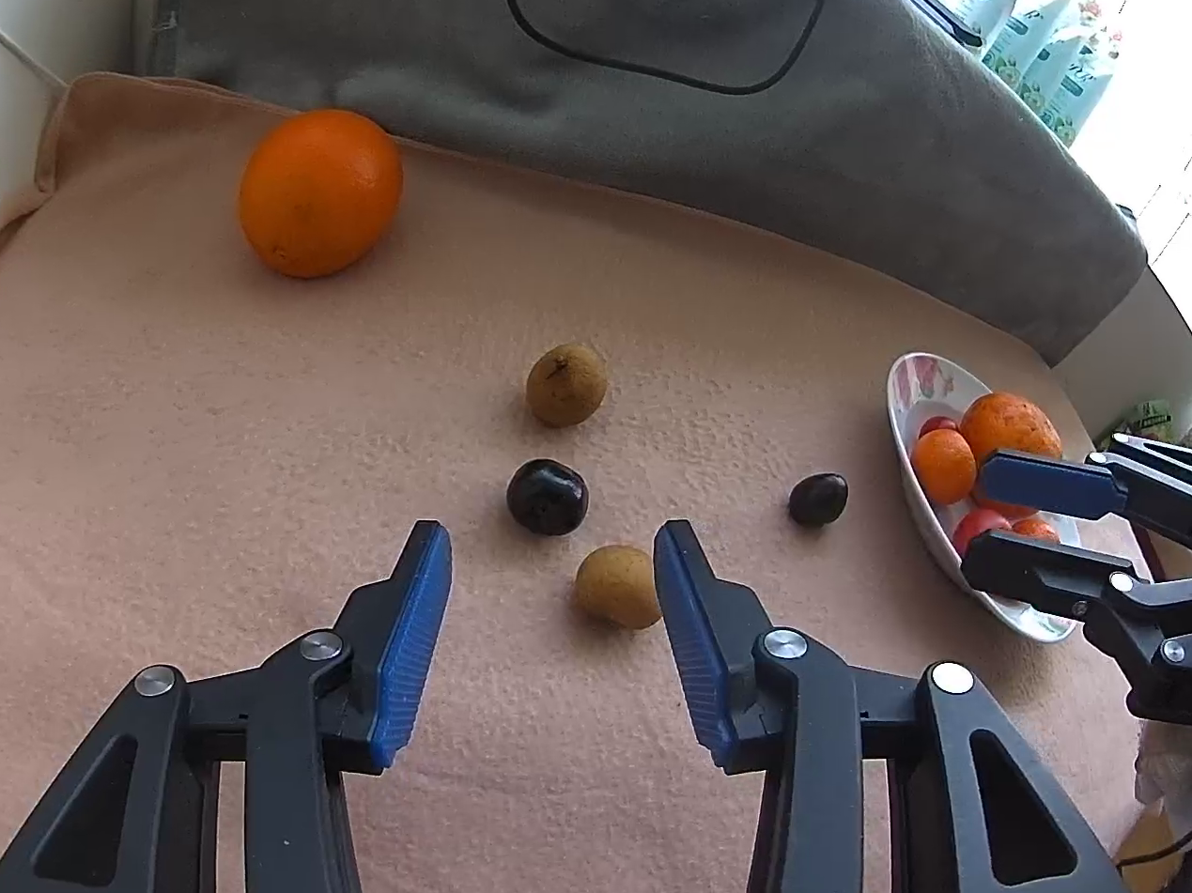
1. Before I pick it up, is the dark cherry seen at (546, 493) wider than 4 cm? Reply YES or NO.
NO
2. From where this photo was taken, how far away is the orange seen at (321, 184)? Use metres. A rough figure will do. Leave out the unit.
0.19
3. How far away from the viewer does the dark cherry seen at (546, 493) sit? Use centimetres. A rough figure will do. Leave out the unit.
17
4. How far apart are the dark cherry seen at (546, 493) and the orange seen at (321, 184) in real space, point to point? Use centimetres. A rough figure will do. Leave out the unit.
13
